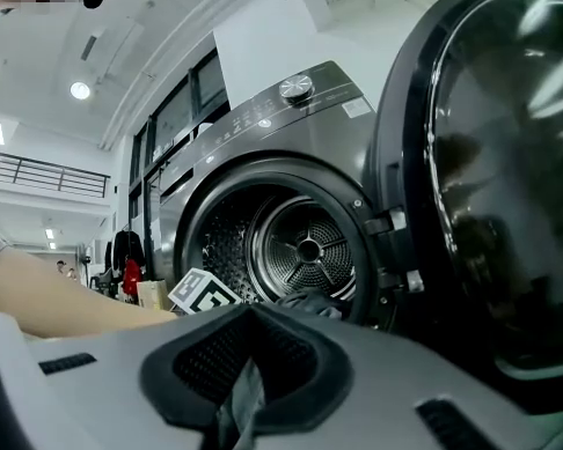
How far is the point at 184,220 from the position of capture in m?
0.386

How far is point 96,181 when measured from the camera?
2.981m

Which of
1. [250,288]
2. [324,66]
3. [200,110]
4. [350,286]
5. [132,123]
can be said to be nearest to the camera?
[324,66]

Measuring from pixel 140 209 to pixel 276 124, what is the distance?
13.350 feet

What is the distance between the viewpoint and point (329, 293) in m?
0.693

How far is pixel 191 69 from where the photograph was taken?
254.0 centimetres

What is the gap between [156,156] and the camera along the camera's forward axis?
2512 mm

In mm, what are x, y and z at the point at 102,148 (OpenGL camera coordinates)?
(-5190, 2279, -3224)

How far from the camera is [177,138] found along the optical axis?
2.287 metres

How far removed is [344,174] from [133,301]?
3.282 meters

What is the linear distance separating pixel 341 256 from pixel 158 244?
9.417 feet

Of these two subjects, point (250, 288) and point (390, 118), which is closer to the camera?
point (390, 118)

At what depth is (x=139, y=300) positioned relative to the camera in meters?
1.070

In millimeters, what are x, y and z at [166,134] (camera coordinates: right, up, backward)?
(-2292, 1862, -2793)

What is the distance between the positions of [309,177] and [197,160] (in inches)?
10.73

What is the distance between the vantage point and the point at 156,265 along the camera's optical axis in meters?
2.416

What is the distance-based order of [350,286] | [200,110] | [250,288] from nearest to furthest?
[350,286] < [250,288] < [200,110]

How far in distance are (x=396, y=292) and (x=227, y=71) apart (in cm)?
247.5

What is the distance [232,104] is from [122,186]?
3.511 m

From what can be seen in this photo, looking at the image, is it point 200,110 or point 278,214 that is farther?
point 200,110

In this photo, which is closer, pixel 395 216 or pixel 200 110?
pixel 395 216

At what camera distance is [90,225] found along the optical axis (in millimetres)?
2919

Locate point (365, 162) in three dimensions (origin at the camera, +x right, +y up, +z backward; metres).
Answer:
(0.123, 0.088, -0.238)
